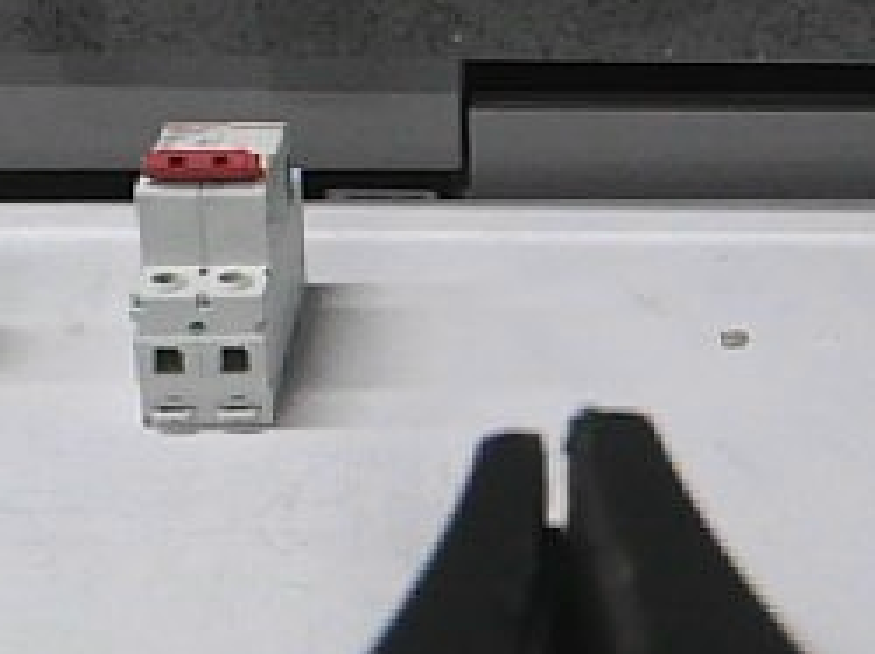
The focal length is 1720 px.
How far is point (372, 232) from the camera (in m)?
0.579
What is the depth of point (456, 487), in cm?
45.0
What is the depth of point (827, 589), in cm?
41.2
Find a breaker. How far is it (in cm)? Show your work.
Pixel: (215, 197)
Edge pixels: (217, 124), (217, 424)
Size in pixels = 424 - 124 = 300 px
Real size: about 8.3 cm
Distance = focal length * real size / size in pixels = 1720 * 8.3 / 300 = 47.6 cm
